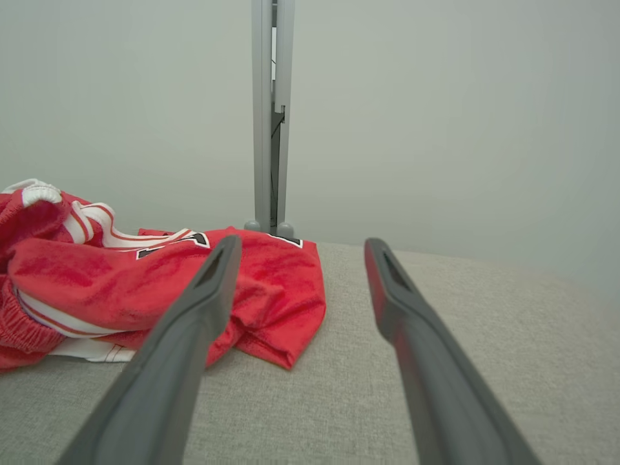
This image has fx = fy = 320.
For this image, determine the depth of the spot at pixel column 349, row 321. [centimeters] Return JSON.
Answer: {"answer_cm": 28.4}
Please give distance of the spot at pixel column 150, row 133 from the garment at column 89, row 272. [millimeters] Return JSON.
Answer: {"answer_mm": 548}
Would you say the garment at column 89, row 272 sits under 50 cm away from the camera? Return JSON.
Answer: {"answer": true}
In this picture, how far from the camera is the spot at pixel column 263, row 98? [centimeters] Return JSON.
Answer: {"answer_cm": 62.3}
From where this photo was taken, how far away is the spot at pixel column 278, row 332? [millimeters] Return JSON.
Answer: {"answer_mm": 241}
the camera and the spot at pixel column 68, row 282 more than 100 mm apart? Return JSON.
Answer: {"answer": true}
